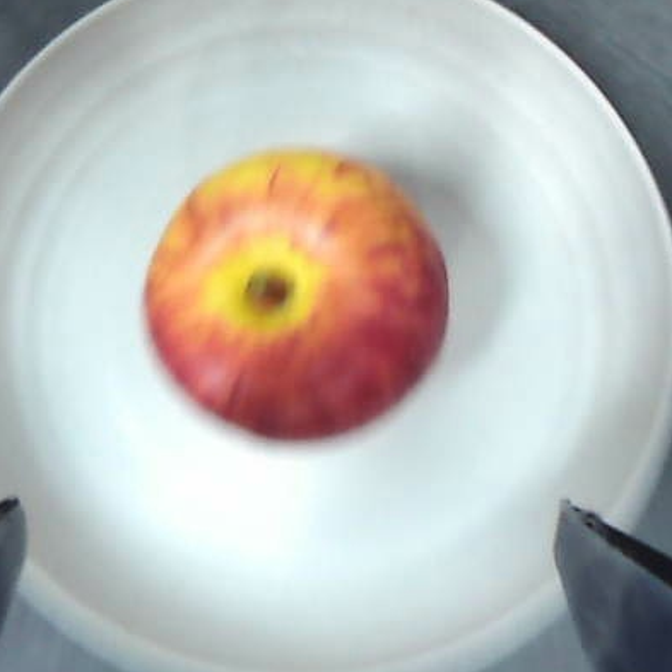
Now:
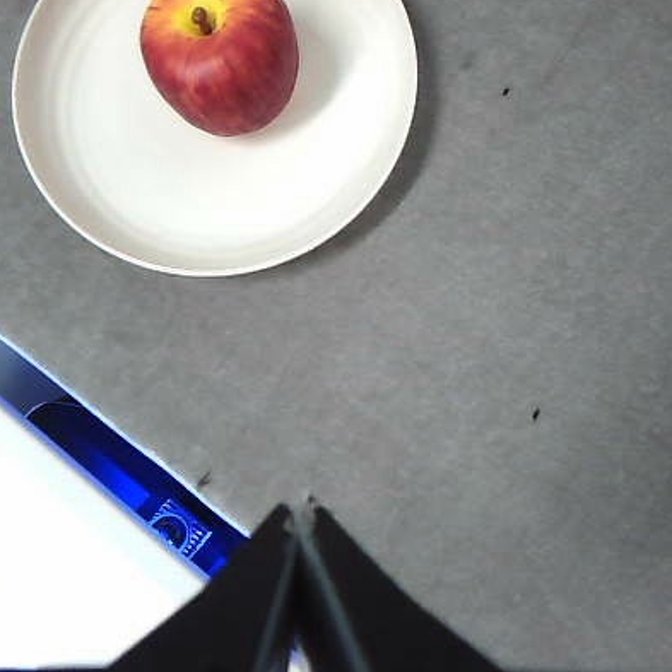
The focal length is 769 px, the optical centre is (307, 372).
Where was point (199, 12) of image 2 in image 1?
[261, 279]
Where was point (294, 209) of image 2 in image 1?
[415, 548]
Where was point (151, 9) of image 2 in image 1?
[165, 256]
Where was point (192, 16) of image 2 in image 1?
[247, 285]
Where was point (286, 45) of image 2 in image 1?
[435, 339]
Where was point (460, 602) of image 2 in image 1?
out of view
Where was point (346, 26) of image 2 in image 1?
[533, 209]
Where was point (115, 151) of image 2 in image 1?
[107, 413]
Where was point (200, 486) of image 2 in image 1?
out of view
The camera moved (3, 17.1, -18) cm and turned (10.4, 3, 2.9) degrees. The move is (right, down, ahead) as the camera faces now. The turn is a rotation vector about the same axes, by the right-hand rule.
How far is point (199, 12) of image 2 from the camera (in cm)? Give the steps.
In image 1: (261, 279)
Lens distortion: small
Corrected for the turn = (261, 279) rotated by (-10.4, -3, -2.9) degrees = (220, 422)
Parallax in y = 422 - 12 = 410 px
Pixels from centre = 422 - 372 = 50 px
Depth = (focal length × move down - pixels from centre × move ahead) / parallax = (769 × 17.1 - 50 × (-18)) / 410 = (13149.9 - (-900)) / 410 = 14049.9 / 410 = 34.3 cm
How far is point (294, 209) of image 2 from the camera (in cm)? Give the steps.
In image 1: (415, 548)
Lens distortion: small
Corrected for the turn = (415, 548) rotated by (-10.4, -3, -2.9) degrees = (392, 696)
Parallax in y = 696 - 209 = 487 px
Pixels from centre = 696 - 372 = 324 px
Depth = (focal length × move down - pixels from centre × move ahead) / parallax = (769 × 17.1 - 324 × (-18)) / 487 = (13149.9 - (-5832)) / 487 = 18981.9 / 487 = 39.0 cm
